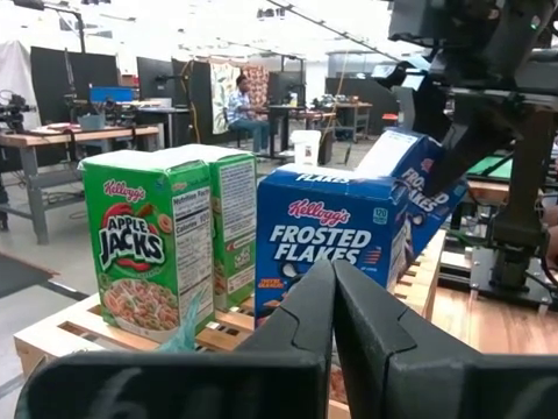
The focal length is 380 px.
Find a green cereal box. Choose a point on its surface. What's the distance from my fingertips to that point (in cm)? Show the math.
Where the fingertips would meet: pixel (336, 278), depth ≈ 11.0 cm
Green cereal box: pixel (148, 192), depth ≈ 23.0 cm
Ahead = object depth − fingertip depth = 23.0 − 11.0 = 12.0 cm
Right of the fingertips ≈ -10.4 cm
Down from the fingertips ≈ -3.1 cm
Total distance = √(ahead² + right² + down²) = √(12.0² + (-10.4)² + (-3.1)²) = 16.2 cm
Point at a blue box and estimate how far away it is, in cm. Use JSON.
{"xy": [330, 211], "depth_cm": 19.0}
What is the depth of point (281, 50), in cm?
516.8
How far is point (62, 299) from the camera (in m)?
2.229
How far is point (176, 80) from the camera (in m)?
4.889
